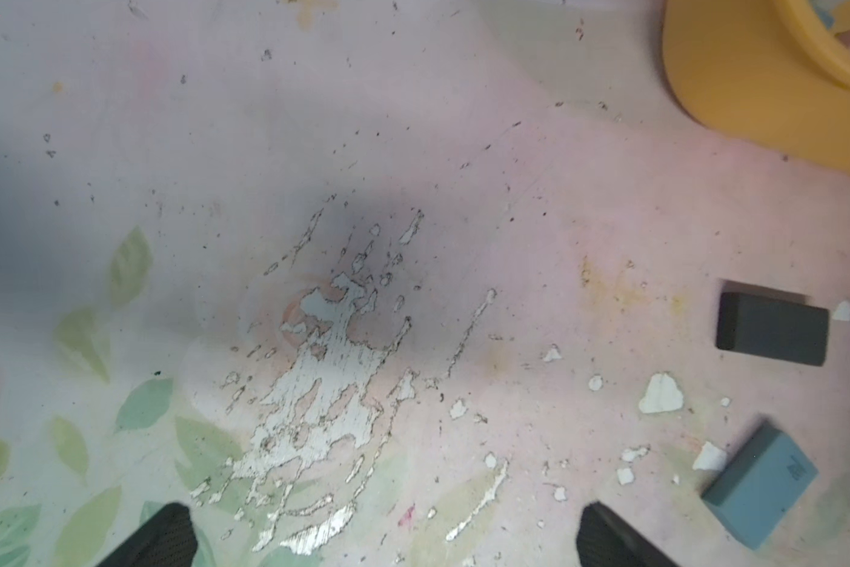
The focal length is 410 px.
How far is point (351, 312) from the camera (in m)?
0.18
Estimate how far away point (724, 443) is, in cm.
18.6
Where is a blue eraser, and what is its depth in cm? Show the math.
Pixel: (762, 483)
Opposite edges: (725, 527), (796, 444)
Apparent span = √((796 - 725)² + (527 - 444)²) = 109 px
True span ≈ 4.7 cm
Depth = focal length · true span / apparent span = 410 · 4.7 / 109 = 17.7 cm
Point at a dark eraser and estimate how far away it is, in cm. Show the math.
Pixel: (762, 326)
Opposite edges: (719, 318), (827, 337)
Apparent span = √((827 - 719)² + (337 - 318)²) = 110 px
True span ≈ 4.8 cm
Depth = focal length · true span / apparent span = 410 · 4.8 / 110 = 17.9 cm
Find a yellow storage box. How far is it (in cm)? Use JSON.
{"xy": [762, 76], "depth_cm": 14.6}
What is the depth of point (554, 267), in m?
0.18
